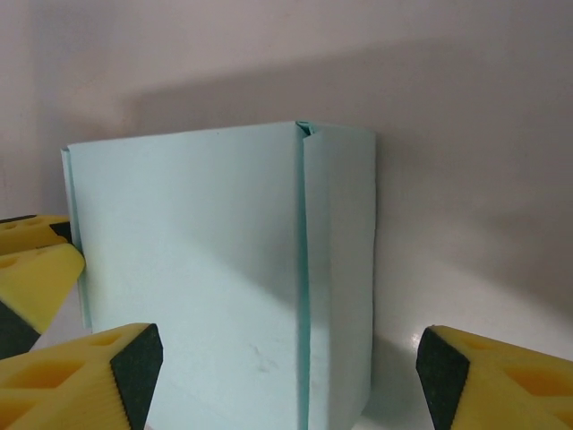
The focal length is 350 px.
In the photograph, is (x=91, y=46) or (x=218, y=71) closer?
(x=218, y=71)

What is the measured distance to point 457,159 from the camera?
0.357 feet

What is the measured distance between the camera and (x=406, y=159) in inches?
4.64

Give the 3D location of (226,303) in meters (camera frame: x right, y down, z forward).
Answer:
(-0.020, 0.031, 0.123)

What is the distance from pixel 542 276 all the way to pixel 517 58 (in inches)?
2.43

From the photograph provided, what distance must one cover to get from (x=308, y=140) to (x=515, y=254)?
0.070 m

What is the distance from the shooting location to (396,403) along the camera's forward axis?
0.134 meters

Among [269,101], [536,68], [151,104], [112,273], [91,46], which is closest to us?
[536,68]

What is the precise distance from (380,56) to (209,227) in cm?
8.2

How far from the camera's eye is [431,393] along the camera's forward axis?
87 millimetres

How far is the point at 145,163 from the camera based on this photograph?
0.453 ft

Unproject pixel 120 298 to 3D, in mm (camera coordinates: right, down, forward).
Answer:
(-79, 40, 168)

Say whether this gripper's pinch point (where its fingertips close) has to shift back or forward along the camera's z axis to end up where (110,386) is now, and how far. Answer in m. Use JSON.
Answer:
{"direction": "back", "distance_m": 0.025}

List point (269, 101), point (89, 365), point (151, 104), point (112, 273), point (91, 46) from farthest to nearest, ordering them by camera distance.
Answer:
point (91, 46)
point (151, 104)
point (112, 273)
point (269, 101)
point (89, 365)

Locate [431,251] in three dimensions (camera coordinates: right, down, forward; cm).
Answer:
(4.9, 1.2, 11.8)

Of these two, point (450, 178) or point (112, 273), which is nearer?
point (450, 178)

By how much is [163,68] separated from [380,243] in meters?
0.143

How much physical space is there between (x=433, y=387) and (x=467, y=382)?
0.018 meters

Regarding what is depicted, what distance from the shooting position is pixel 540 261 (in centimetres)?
10.0

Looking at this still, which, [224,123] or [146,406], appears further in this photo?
[224,123]

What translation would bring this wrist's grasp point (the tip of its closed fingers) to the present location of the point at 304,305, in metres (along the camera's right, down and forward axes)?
(0.005, -0.007, 0.011)

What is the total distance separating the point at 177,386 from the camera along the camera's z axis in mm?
153

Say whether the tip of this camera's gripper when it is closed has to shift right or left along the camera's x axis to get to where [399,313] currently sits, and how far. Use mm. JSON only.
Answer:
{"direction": "right", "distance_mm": 40}

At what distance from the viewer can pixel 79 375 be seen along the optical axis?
0.064 meters

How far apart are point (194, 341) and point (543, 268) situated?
0.397ft

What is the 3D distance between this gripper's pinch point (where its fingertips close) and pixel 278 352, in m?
0.021

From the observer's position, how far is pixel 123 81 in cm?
20.7
